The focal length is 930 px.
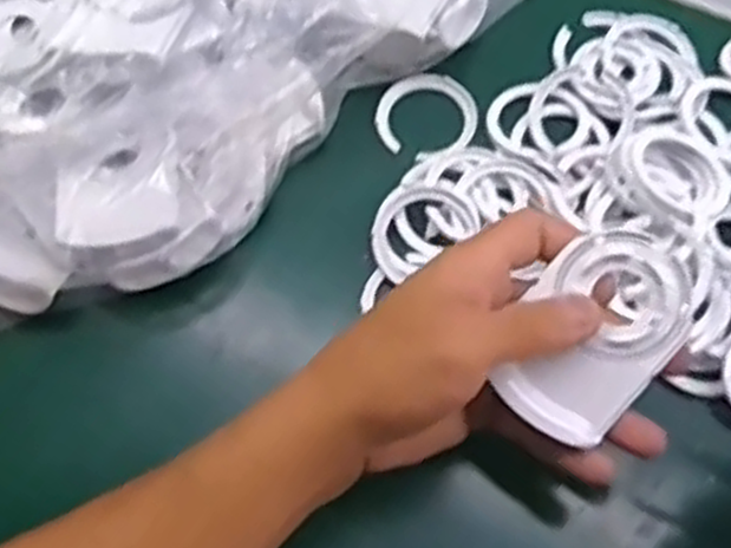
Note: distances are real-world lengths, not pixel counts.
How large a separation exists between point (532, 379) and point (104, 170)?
0.680 feet

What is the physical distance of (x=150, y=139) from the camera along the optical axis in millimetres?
417

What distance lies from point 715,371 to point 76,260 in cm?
29.8

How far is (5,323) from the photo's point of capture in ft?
1.47

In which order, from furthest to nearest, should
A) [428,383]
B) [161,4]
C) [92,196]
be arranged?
[161,4] → [92,196] → [428,383]

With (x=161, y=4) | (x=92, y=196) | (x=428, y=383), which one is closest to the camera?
(x=428, y=383)

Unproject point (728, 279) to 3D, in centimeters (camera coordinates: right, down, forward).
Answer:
(16.7, 0.2, 43.4)

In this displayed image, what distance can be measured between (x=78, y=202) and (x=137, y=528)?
0.485 feet

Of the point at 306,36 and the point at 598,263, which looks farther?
the point at 306,36

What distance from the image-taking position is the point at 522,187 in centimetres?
46.1

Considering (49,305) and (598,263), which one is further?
(49,305)

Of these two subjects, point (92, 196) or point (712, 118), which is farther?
point (712, 118)

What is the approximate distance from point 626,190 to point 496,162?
0.207 ft

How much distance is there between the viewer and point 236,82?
1.382 feet

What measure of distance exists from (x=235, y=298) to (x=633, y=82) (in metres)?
0.23

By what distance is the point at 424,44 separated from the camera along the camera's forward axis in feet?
1.56

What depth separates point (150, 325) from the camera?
1.494 ft

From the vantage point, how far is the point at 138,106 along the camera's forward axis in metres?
0.42

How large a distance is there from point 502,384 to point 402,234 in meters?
0.11

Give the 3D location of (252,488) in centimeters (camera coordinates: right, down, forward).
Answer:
(-4.3, 8.1, 35.4)

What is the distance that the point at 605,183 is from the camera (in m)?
0.45

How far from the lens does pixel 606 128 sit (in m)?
0.47

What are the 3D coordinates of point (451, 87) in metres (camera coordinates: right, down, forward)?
(0.045, -0.098, 0.494)
